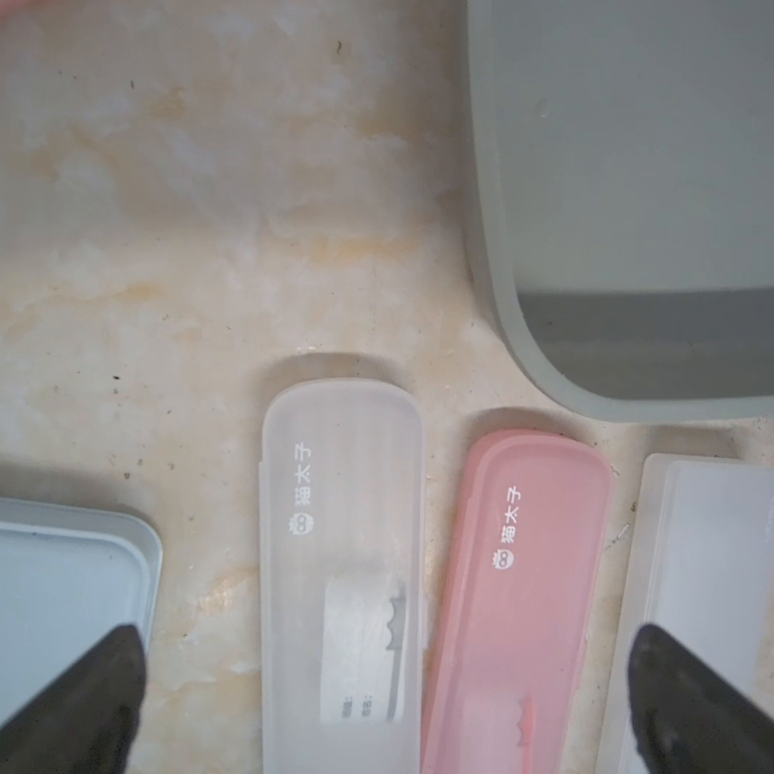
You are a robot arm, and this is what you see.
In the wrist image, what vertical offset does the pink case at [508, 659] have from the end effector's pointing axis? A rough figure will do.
0.16 m down

